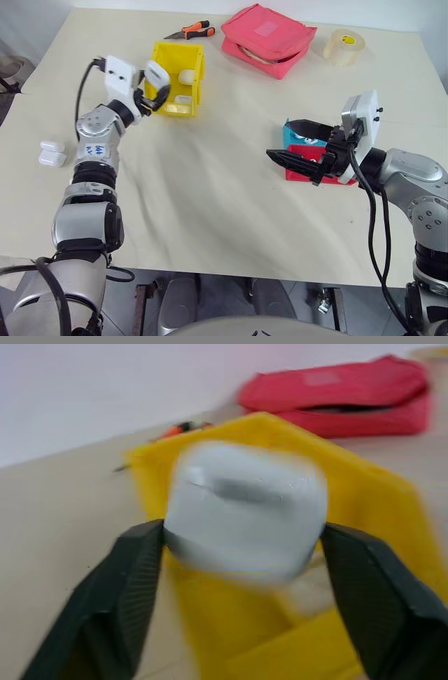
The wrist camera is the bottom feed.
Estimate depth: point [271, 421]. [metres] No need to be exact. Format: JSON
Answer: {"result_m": 0.24}
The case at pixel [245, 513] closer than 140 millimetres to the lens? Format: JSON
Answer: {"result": true}
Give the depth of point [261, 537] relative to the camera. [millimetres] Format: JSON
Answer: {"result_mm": 90}
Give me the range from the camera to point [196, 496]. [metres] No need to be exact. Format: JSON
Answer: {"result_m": 0.09}
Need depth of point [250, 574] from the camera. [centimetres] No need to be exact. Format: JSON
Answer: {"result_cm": 9}
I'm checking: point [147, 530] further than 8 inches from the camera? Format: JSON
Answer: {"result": false}
